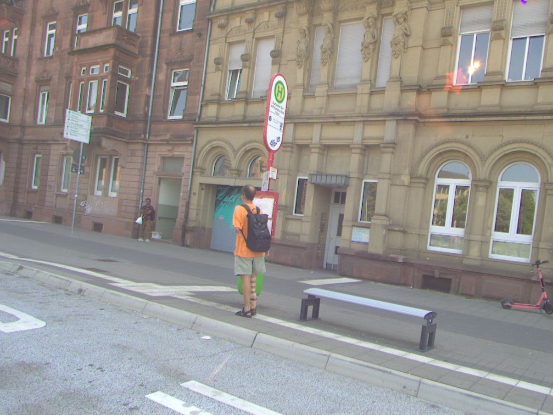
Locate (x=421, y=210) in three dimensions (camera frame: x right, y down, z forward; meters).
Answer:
(4.28, 0.08, 13.01)

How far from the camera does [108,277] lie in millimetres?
8479

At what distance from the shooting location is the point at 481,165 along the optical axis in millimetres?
12022

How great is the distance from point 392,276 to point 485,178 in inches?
144

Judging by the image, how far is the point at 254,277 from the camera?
244 inches

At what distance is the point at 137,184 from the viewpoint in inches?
809

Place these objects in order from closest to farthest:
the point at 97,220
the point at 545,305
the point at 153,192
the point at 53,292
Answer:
the point at 53,292
the point at 545,305
the point at 153,192
the point at 97,220

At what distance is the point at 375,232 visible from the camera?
518 inches

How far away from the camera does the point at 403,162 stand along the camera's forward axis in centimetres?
1311

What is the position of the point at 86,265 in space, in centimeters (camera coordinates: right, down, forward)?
(-414, 124, 1038)

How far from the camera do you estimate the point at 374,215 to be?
13.3 meters

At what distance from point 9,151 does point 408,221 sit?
2437 cm

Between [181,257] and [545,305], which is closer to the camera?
[545,305]

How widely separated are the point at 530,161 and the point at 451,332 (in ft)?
22.2

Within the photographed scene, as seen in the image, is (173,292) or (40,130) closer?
(173,292)

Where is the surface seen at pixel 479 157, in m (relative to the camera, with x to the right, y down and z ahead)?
(5.58, -1.34, 12.10)

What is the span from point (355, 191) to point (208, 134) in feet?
23.9

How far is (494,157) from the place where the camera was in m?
11.9

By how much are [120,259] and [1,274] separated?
14.2 feet

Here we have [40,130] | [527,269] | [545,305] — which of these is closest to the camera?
[545,305]

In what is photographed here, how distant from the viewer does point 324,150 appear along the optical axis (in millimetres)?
15116

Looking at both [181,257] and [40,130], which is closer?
[181,257]

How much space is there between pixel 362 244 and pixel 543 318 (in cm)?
557
